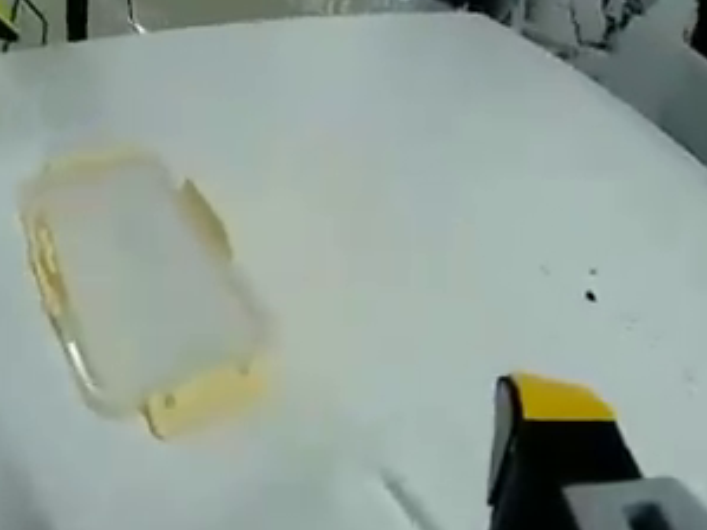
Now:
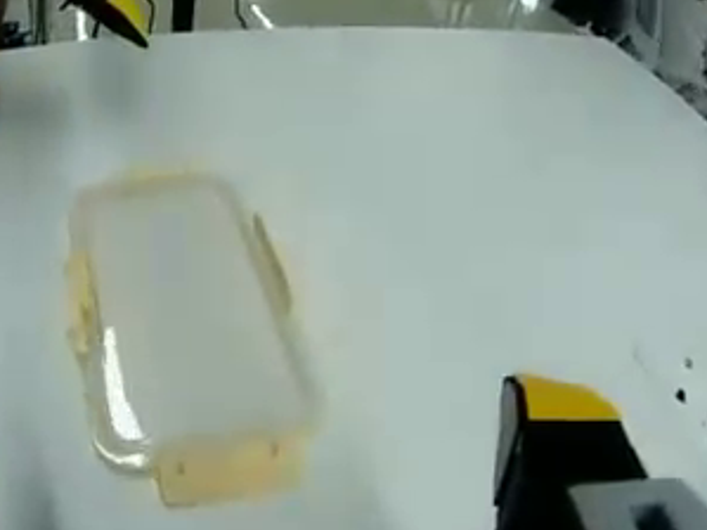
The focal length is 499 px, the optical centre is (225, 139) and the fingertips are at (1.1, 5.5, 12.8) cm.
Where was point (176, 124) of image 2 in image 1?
[101, 116]
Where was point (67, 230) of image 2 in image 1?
[19, 216]
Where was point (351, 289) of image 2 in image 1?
[281, 234]
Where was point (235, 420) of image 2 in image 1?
[203, 354]
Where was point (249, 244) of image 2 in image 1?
[183, 204]
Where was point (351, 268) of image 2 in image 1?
[278, 217]
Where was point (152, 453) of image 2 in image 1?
[136, 392]
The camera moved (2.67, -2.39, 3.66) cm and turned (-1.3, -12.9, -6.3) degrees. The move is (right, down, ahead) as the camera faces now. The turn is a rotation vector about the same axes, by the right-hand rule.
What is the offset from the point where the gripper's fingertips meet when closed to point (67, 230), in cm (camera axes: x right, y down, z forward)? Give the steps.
Same point in image 1: (19, 216)
Lens distortion: too large to triangulate
Depth by eye ~ 28.5 cm
Right of the camera ~ -9.5 cm
Down from the camera ~ 5.4 cm
Offset = (right, down, depth) - fingertips = (-9.5, 5.4, 28.5) - (1.1, 5.5, 12.8) = (-10.6, -0.1, 15.7) cm
Would closing now pinch that exact spot? no
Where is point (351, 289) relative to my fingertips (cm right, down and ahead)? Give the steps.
Same point in image 1: (281, 234)
Lens distortion: too large to triangulate
Depth by eye ~ 27.1 cm
Right of the camera ~ 7.2 cm
Down from the camera ~ 8.6 cm
Offset = (right, down, depth) - fingertips = (7.2, 8.6, 27.1) - (1.1, 5.5, 12.8) = (6.1, 3.1, 14.3) cm
Would closing now pinch that exact spot? no
